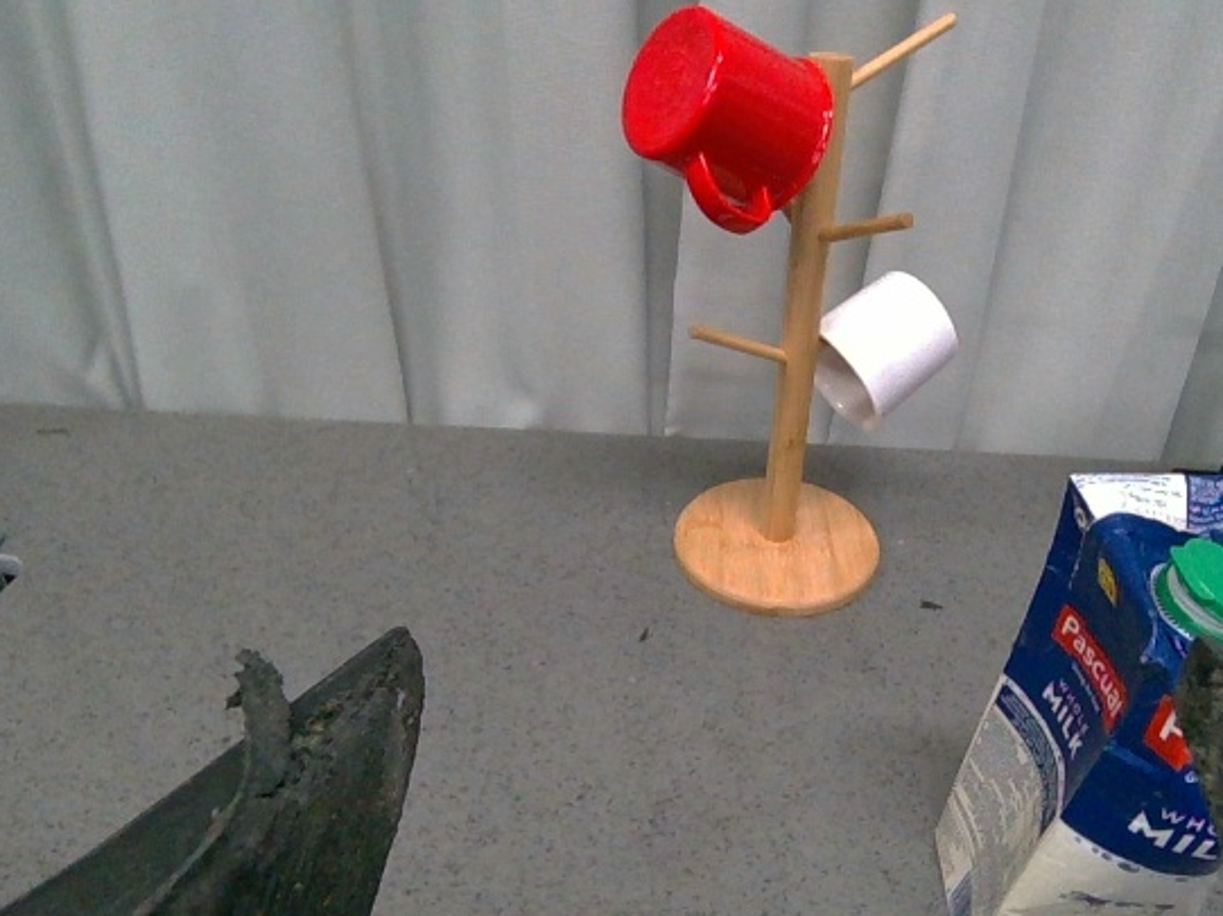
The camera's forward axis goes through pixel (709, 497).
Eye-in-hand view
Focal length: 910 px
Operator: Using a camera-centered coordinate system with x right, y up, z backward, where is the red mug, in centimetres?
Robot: 1.0, 15.9, -37.1
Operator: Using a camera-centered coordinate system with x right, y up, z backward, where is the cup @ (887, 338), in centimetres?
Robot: 9.8, 8.8, -49.5
